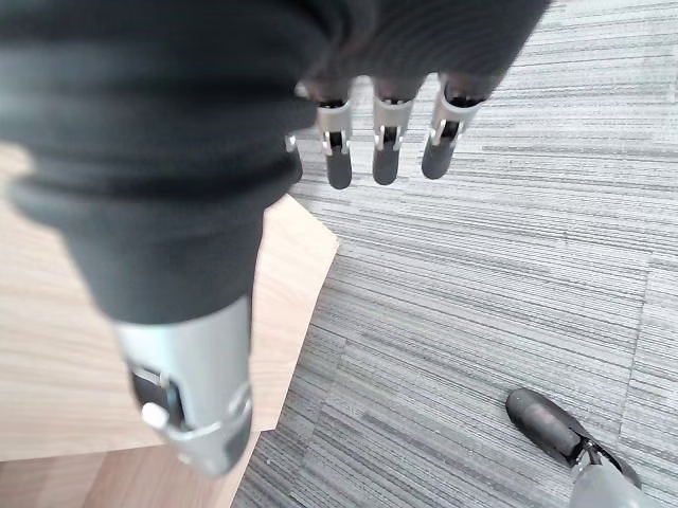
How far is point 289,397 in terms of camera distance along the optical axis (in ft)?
2.262

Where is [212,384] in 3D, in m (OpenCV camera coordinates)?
(-0.030, 0.031, 0.091)

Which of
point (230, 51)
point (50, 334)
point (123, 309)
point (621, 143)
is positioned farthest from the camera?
point (621, 143)

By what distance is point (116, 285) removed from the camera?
0.215ft

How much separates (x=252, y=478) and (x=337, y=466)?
18.5 cm

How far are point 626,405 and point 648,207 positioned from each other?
0.319 m

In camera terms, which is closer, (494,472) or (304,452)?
(494,472)

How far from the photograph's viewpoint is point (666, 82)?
591mm

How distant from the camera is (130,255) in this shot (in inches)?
2.40

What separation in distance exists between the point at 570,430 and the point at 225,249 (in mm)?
587

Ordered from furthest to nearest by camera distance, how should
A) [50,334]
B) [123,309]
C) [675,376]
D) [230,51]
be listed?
1. [675,376]
2. [50,334]
3. [123,309]
4. [230,51]

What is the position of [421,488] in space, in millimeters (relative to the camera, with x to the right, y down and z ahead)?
(159, 355, 546)

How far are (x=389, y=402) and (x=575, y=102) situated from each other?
0.681 metres

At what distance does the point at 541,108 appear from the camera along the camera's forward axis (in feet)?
2.225

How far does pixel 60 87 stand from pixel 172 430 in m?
0.086

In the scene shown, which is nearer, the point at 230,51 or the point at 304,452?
the point at 230,51

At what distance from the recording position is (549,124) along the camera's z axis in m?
0.659

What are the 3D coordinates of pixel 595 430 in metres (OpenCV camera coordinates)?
(0.393, 0.231, 0.480)

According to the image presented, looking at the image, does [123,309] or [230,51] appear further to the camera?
[123,309]

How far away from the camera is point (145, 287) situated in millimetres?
66

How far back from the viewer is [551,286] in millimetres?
563

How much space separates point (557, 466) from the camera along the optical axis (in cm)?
48.3

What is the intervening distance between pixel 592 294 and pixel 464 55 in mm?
613
